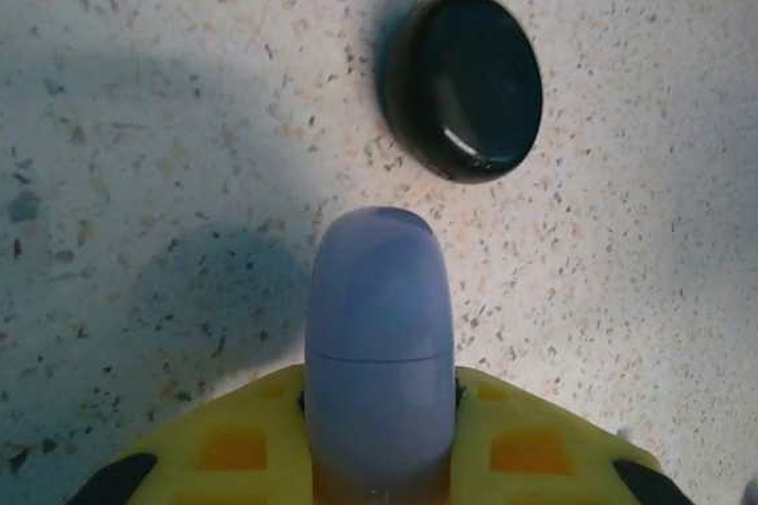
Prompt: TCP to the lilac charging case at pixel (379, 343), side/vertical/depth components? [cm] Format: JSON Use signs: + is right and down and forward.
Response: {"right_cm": 0.0, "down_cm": -2.6, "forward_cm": -1.5}

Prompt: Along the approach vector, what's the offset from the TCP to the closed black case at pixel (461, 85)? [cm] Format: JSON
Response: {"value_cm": 5.5}

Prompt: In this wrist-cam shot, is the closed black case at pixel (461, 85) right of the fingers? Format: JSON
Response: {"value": true}

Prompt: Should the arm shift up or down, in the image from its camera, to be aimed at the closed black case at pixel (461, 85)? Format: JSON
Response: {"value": "up"}

